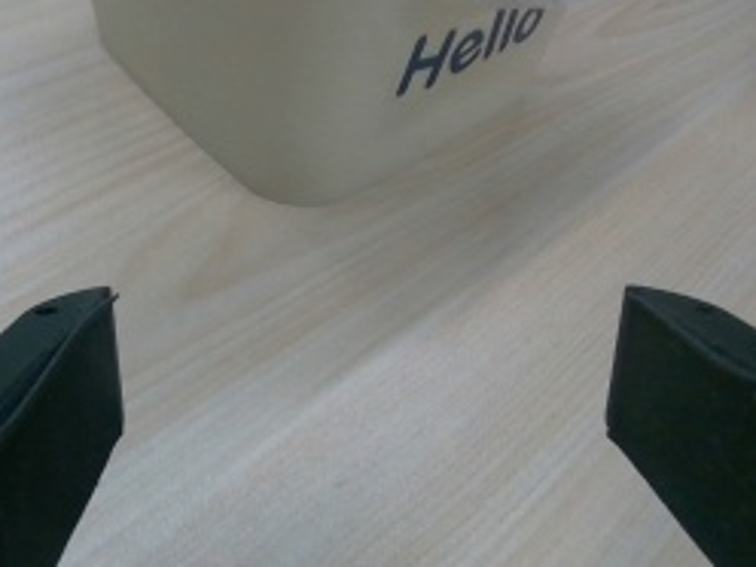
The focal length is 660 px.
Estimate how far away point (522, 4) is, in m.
0.17
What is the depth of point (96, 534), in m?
0.15
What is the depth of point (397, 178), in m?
0.24
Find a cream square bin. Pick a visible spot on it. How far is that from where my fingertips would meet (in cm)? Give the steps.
Where the fingertips would meet: at (373, 324), depth ≈ 11.4 cm
Cream square bin: at (306, 41), depth ≈ 17.3 cm
Ahead = object depth - fingertip depth = 17.3 - 11.4 = 5.9 cm
Right of the fingertips ≈ -1.2 cm
Down from the fingertips ≈ -7.0 cm
Total distance = sqrt(ahead^2 + right^2 + down^2) = sqrt(5.9^2 + (-1.2)^2 + (-7.0)^2) = 9.2 cm
